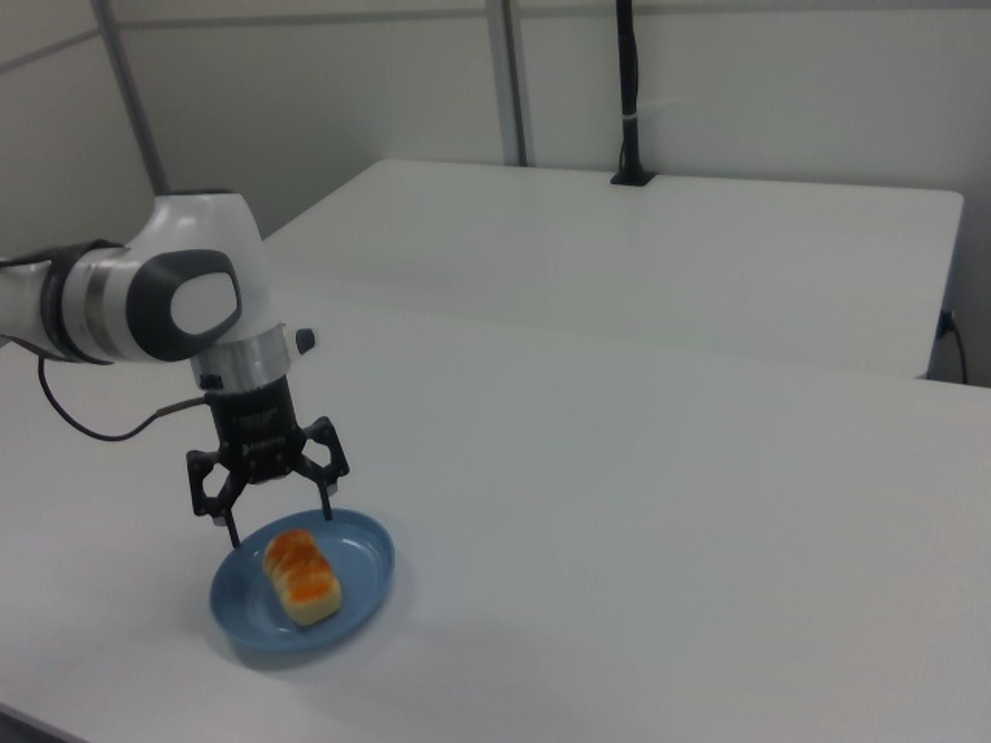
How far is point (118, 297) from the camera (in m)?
0.74
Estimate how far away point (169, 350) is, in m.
0.77
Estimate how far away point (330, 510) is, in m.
0.96
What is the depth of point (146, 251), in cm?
76.3
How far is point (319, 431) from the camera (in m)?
0.93
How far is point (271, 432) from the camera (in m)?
0.89
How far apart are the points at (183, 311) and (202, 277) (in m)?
0.03
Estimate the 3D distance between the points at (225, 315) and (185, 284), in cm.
5.0
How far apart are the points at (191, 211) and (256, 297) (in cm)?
9.7
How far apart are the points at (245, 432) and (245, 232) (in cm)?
18.6
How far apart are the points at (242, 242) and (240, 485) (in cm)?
24.0
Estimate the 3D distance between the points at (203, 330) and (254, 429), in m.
0.14
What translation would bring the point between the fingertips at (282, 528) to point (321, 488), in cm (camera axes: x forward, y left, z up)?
-0.7, -4.1, 4.2
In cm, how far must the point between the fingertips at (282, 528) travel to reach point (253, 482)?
6.7
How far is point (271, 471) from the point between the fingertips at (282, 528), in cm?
7.1
